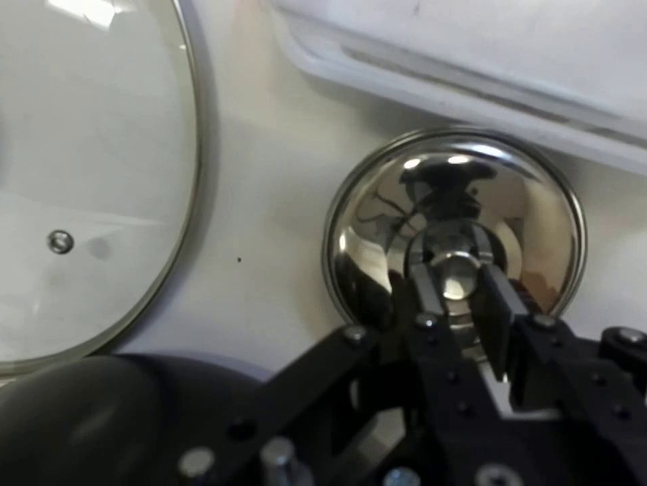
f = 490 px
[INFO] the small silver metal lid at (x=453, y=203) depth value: 0.175 m.
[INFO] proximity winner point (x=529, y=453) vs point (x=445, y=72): Point (x=529, y=453).
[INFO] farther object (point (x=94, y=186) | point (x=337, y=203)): Point (x=94, y=186).
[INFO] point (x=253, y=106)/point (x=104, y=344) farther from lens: Point (x=104, y=344).
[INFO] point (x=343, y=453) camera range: 0.111 m.
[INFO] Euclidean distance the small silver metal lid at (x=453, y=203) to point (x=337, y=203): 0.043 m.
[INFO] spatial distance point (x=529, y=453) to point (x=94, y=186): 0.205 m.
